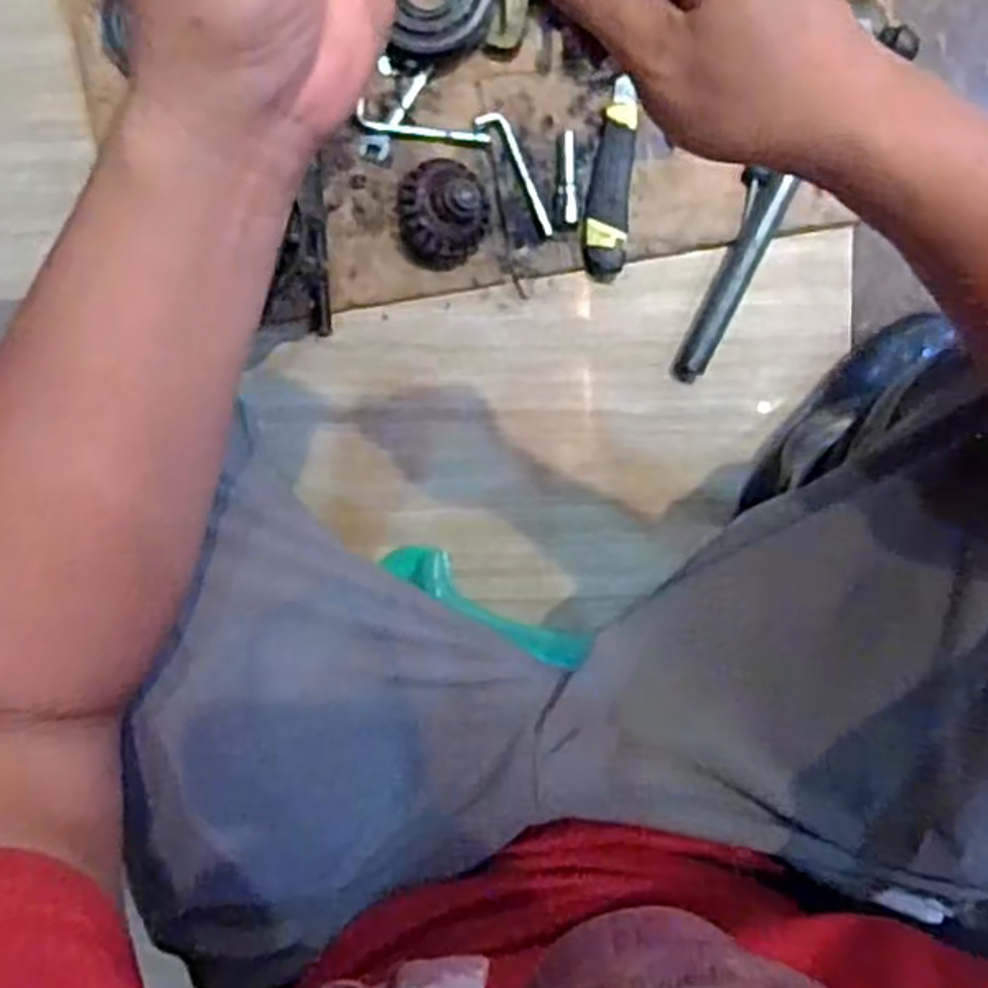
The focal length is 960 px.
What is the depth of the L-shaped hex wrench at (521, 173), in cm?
83.2
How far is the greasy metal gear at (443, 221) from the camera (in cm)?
81.0
